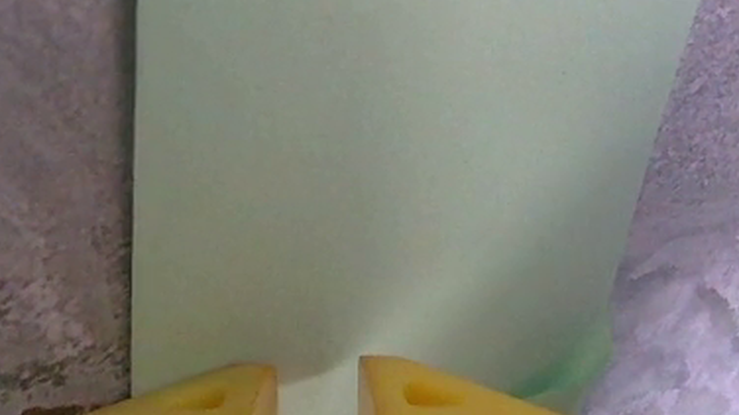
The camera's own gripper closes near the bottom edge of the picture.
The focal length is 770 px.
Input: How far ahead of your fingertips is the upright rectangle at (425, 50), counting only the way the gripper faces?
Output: 1.1 centimeters or so.
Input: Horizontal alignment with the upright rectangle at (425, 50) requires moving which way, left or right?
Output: The answer is right.
